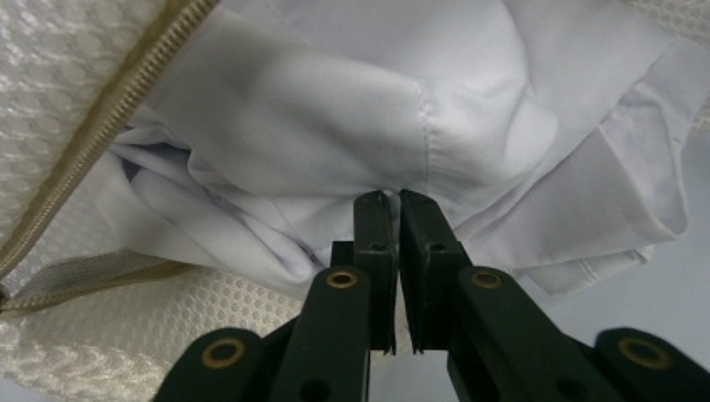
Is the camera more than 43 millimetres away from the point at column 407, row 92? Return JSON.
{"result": true}
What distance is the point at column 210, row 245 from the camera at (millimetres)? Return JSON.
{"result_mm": 98}
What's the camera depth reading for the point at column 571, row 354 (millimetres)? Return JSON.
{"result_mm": 43}
